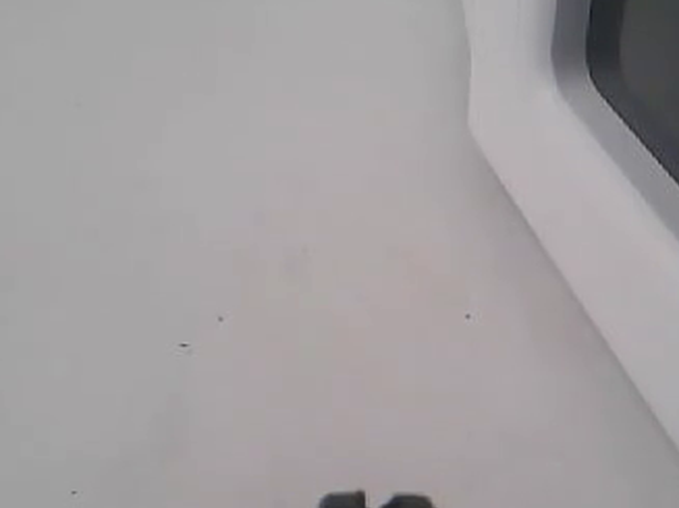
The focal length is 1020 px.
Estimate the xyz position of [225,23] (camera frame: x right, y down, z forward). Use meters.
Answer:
(-0.053, -0.106, 0.480)

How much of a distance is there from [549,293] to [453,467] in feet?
0.263

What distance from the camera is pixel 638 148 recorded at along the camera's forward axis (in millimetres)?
281

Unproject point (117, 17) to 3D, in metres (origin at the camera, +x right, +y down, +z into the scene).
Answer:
(-0.104, -0.110, 0.487)

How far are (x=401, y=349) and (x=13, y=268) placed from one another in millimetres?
136

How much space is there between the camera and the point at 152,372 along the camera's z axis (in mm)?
307

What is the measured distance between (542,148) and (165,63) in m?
0.203

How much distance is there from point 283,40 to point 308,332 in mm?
190

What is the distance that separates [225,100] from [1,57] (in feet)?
0.361

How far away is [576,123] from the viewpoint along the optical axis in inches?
11.73

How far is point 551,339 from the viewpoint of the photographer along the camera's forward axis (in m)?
0.312

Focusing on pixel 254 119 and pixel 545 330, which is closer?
pixel 545 330

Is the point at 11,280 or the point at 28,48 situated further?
the point at 28,48

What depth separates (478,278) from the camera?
1.103 ft

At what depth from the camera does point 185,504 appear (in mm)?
268

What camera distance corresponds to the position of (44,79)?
44.6cm

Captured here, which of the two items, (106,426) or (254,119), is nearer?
(106,426)

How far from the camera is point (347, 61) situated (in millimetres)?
449

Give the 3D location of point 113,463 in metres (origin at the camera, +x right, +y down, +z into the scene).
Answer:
(-0.062, 0.058, 0.280)

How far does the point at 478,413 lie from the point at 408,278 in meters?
0.063

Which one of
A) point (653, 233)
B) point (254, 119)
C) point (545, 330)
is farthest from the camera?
point (254, 119)

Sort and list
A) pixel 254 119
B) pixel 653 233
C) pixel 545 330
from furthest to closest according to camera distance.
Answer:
pixel 254 119, pixel 545 330, pixel 653 233

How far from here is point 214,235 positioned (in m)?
0.360
